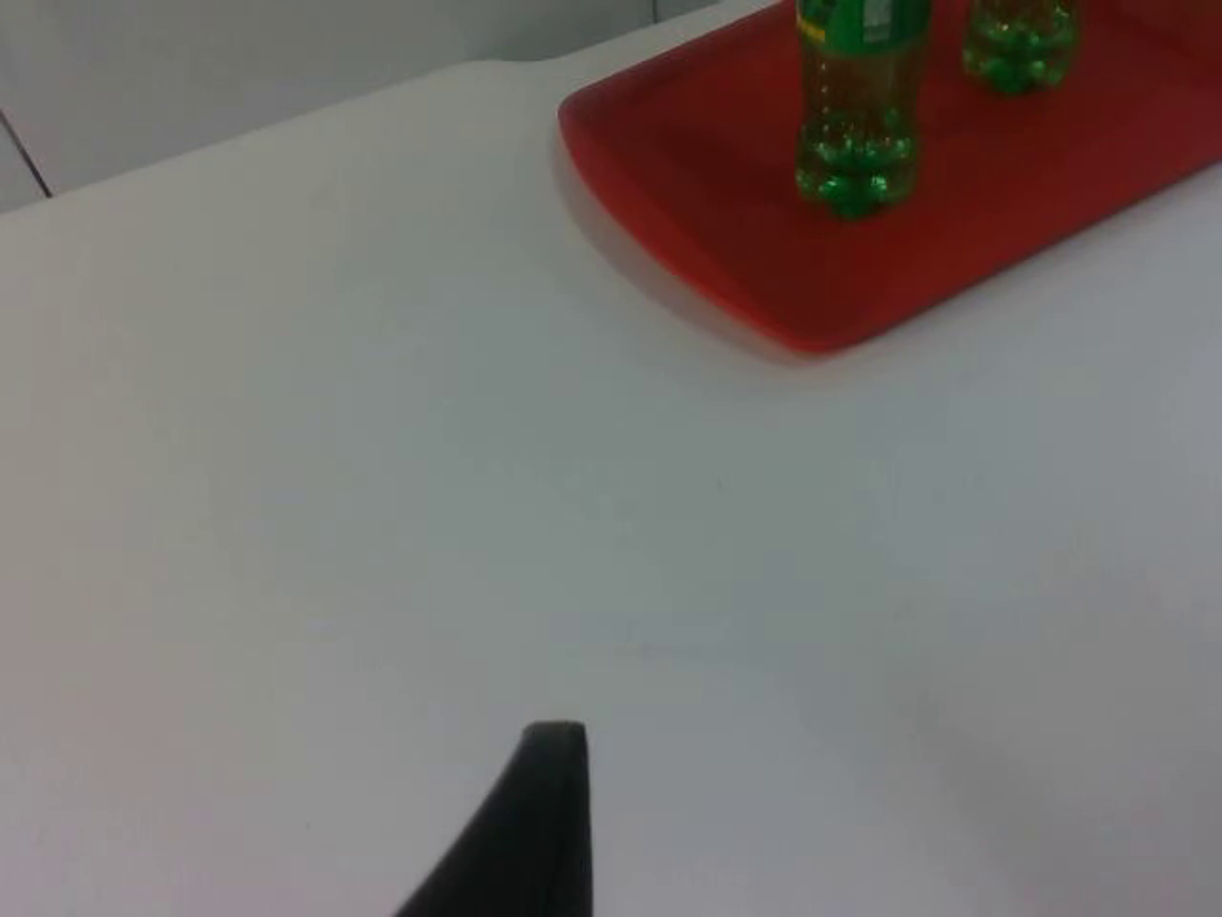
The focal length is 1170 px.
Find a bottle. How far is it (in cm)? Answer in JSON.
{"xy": [863, 46], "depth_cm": 52.6}
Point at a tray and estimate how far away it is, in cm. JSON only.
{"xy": [680, 142], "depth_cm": 66.0}
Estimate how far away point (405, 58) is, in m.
0.730
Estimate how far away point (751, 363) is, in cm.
55.2
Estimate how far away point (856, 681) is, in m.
0.440
